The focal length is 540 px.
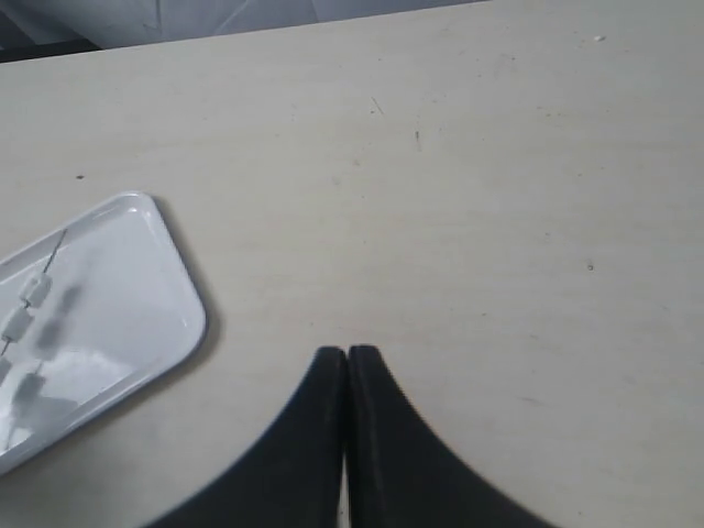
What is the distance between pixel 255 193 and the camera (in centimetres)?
49.6

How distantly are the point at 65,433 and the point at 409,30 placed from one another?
485 millimetres

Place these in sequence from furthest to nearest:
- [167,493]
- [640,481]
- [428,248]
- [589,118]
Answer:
[589,118]
[428,248]
[167,493]
[640,481]

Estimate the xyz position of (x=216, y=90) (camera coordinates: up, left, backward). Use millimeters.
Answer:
(165, 147, -597)

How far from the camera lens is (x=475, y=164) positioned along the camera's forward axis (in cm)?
45.5

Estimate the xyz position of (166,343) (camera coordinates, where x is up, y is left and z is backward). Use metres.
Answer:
(-0.078, 0.141, -0.418)

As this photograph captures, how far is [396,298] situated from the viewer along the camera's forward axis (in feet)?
1.322

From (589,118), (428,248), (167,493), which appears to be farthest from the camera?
(589,118)

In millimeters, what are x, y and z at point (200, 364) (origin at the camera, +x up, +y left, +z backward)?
(-93, 113, -411)

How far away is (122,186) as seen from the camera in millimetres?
543

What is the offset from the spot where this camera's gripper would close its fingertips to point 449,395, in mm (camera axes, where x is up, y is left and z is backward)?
(-69, -65, -235)

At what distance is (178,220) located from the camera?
1.640 feet

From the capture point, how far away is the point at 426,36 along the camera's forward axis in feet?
1.848

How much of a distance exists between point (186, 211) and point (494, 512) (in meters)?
0.477

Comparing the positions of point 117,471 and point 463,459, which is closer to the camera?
point 463,459

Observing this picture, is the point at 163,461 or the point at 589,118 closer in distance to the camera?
the point at 163,461

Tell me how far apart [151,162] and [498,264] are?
36.2cm

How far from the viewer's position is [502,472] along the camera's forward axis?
0.323m

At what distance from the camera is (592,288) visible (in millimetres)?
372

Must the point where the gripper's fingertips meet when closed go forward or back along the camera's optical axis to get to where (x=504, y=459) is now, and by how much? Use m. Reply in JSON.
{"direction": "forward", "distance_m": 0.206}

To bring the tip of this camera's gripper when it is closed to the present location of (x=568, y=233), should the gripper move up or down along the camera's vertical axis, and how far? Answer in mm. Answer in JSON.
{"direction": "up", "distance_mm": 38}

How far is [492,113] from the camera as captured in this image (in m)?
0.482

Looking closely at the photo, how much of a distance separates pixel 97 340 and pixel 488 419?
30.7 centimetres

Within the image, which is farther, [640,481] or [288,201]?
[288,201]

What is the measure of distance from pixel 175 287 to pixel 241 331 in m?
0.073

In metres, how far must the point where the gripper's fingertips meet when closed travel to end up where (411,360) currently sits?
0.262

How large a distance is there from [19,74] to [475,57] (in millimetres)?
585
